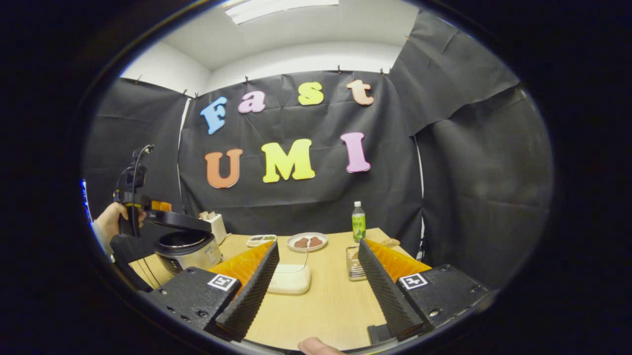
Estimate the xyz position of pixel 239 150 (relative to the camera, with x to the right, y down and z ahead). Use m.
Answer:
(-0.531, -0.251, 1.030)

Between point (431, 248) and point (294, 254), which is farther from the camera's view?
point (431, 248)

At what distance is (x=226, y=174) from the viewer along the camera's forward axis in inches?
39.76

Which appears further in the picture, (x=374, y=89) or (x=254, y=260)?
(x=374, y=89)

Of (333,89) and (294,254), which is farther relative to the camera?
(333,89)

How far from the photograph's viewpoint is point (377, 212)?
0.972 meters

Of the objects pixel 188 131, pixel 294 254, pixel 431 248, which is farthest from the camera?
pixel 188 131

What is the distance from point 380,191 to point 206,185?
123.7 cm

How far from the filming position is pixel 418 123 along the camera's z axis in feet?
2.551

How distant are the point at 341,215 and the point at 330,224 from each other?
0.101 metres

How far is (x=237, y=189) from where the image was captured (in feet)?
3.316

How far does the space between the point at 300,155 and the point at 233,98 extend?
2.707 feet

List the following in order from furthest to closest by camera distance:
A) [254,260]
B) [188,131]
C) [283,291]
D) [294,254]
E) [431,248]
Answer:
1. [188,131]
2. [431,248]
3. [294,254]
4. [283,291]
5. [254,260]

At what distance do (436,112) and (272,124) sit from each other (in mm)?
1061

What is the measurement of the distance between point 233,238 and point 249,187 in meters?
0.406

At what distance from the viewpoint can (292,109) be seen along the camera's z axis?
3.406 ft

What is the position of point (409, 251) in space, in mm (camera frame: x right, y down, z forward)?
(722, 599, 919)

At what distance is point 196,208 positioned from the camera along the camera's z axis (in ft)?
3.197

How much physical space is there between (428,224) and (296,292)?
952 mm

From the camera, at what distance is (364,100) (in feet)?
3.346

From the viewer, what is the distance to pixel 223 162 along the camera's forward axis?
3.324ft

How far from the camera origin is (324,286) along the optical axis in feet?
1.187

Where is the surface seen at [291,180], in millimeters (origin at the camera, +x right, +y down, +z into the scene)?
(-143, -5, 1037)
